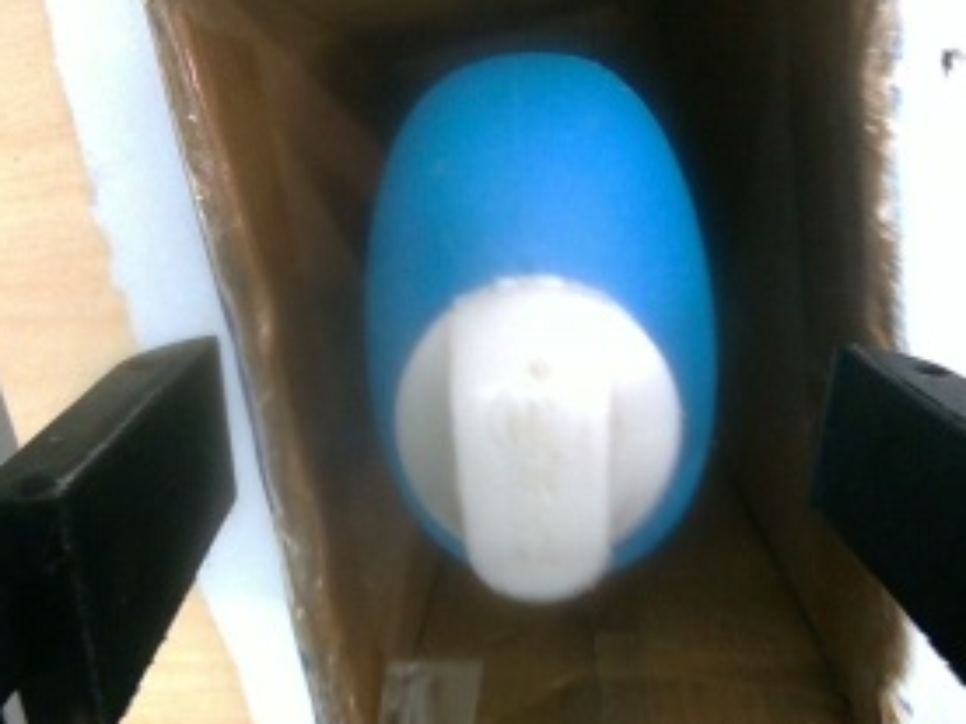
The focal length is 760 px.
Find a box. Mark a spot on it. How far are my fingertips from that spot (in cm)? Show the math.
Where the fingertips would meet: pixel (513, 407), depth ≈ 11.4 cm
Box: pixel (719, 666), depth ≈ 14.7 cm
Ahead = object depth − fingertip depth = 14.7 − 11.4 = 3.3 cm
Right of the fingertips ≈ 4.3 cm
Down from the fingertips ≈ 5.3 cm
Distance = √(ahead² + right² + down²) = √(3.3² + 4.3² + 5.3²) = 7.6 cm
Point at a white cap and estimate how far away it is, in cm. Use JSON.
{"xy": [537, 400], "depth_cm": 6.6}
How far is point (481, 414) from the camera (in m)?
0.066
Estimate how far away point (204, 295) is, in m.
0.302
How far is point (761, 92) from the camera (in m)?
0.143
